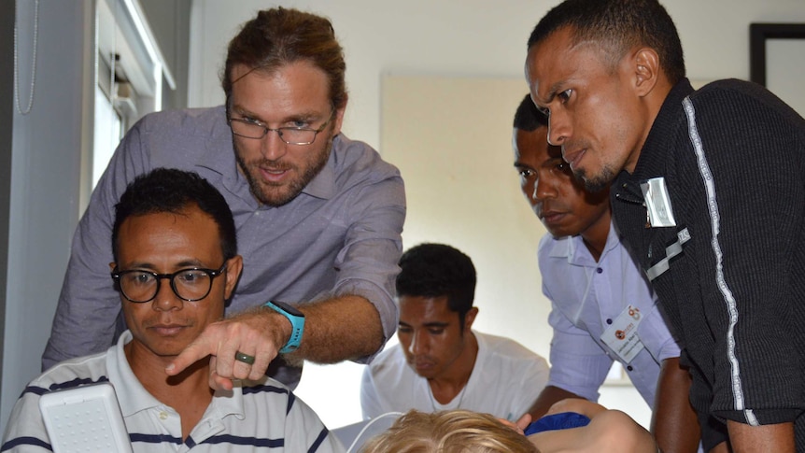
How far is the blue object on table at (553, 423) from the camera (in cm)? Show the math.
Opposite edges: (524, 430), (590, 418)
Physical size ≈ 7.8 cm
Size in pixels = √((590 − 524)² + (430 − 418)²) = 67 px
Focal length ≈ 1820 px
Distance = focal length × physical size / size in pixels = 1820 × 7.8 / 67 = 211.9 cm
